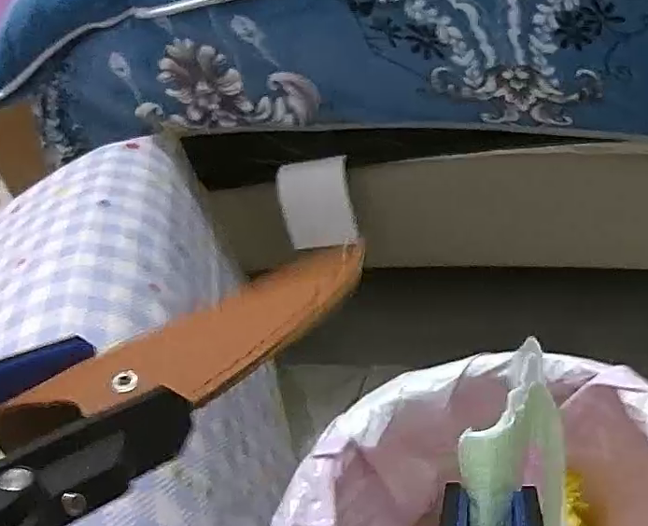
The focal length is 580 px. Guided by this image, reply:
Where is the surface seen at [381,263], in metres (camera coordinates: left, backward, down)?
(-0.067, -0.670, 0.001)

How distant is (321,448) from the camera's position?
351 mm

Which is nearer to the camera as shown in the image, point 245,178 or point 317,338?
point 245,178

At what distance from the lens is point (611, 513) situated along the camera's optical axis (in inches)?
13.54

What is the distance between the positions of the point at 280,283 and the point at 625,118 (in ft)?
1.162

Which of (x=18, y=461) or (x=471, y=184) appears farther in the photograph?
(x=471, y=184)

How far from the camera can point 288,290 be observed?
19.1cm

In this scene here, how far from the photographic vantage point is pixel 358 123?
20.90 inches

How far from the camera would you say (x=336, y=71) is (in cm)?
49.1

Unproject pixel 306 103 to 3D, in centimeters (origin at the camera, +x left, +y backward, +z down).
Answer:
(2.2, -53.3, -15.1)

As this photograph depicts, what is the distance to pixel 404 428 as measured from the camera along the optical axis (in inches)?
14.33

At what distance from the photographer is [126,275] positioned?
1.243 ft

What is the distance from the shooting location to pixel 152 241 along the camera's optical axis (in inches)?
17.19

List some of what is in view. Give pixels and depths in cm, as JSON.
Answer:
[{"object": "pale green wrapper", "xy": [511, 468], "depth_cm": 11.0}]

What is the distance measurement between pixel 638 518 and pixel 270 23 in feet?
1.593

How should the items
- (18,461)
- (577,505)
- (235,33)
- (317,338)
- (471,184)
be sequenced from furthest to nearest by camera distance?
(317,338) > (471,184) > (235,33) > (577,505) > (18,461)

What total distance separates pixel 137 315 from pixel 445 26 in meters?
0.307

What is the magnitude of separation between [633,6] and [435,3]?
0.488 feet
